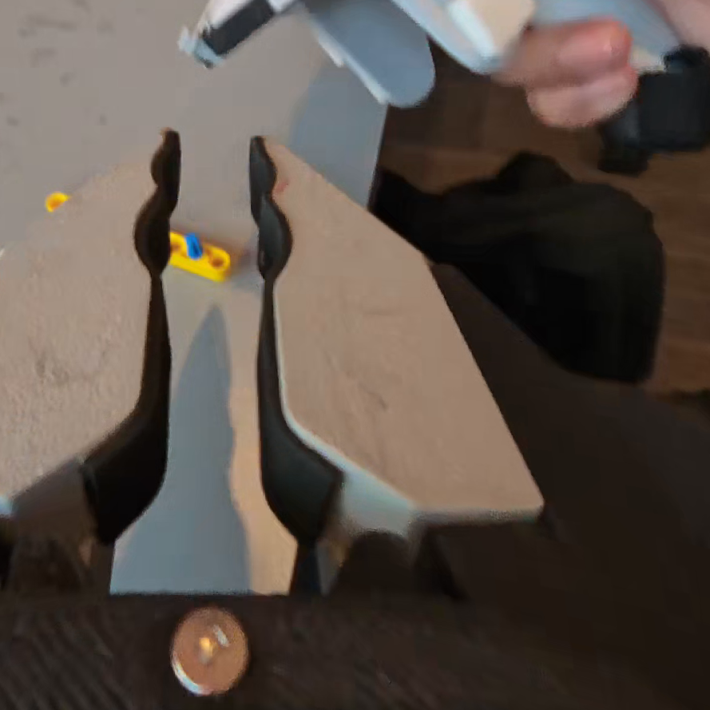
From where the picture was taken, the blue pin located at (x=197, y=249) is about 8 inches away.
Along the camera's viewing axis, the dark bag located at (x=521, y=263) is 19 inches out.
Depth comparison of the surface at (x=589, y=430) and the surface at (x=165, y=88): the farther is the surface at (x=165, y=88).
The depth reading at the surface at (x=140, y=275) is 3 inches.
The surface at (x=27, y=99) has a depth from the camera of 9 inches.
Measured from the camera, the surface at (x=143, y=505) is 3 inches away.
